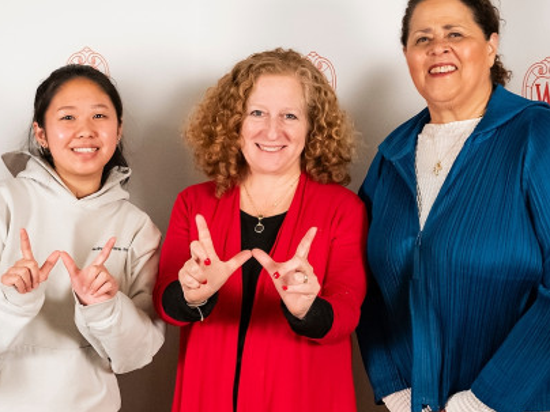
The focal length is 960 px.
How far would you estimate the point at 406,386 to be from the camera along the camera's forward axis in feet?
5.89

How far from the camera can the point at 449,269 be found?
167cm

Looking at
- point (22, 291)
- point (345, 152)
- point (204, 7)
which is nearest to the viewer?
point (22, 291)

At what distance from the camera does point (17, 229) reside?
180 centimetres

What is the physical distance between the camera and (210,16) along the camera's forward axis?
2.30m

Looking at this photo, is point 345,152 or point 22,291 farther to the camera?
point 345,152

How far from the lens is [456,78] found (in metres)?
1.74

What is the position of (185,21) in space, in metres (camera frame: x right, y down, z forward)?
(-0.21, -0.43, 2.31)

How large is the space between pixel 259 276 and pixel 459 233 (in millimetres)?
388

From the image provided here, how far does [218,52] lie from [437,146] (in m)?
0.72

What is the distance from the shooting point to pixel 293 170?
6.25 ft

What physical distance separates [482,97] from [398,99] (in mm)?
487

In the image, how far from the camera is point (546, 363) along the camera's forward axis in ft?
5.26

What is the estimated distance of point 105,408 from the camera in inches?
71.3

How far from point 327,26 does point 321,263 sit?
0.71 m

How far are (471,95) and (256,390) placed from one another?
0.67m

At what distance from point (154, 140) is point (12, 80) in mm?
373

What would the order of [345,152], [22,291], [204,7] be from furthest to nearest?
[204,7], [345,152], [22,291]

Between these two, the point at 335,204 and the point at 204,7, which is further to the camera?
the point at 204,7

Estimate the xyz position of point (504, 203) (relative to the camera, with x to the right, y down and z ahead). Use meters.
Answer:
(0.39, 0.00, 1.65)

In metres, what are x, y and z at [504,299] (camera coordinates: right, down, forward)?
(0.40, 0.16, 1.66)

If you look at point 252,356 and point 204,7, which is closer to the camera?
point 252,356

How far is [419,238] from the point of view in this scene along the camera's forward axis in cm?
172
